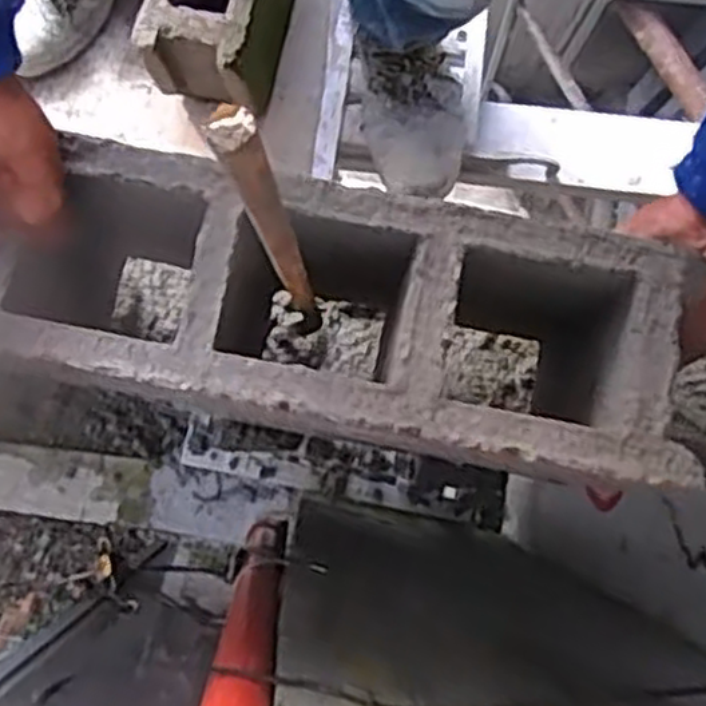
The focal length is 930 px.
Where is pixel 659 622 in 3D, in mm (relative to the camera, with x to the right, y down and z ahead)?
(456, 391, 1482)

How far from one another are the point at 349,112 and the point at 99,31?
330mm

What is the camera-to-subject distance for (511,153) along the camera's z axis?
1.129 meters

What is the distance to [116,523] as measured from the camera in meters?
2.775

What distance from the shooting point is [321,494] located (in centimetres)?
227.1

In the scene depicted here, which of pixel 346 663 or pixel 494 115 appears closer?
pixel 346 663

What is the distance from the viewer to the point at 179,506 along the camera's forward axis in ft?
9.033

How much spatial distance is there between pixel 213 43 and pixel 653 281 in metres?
0.604

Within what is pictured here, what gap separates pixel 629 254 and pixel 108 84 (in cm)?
83.6

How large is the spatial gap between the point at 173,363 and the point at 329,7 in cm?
78.4

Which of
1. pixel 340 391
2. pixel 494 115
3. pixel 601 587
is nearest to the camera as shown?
pixel 340 391

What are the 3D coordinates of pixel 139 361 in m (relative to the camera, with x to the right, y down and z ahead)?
(-0.104, 0.003, 0.456)

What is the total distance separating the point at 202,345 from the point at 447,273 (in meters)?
0.125

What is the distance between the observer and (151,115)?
1.107 m

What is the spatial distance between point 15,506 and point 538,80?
198.5 cm

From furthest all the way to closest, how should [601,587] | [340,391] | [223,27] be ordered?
[601,587] → [223,27] → [340,391]

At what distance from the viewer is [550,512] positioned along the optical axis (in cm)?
230.0

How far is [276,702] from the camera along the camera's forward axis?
84.7 cm

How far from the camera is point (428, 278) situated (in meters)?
0.461

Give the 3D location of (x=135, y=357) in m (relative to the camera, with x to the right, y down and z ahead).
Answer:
(-0.106, 0.001, 0.456)

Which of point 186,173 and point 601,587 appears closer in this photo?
point 186,173

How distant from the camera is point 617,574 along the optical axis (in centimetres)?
171.2

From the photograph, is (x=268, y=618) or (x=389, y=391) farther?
(x=268, y=618)
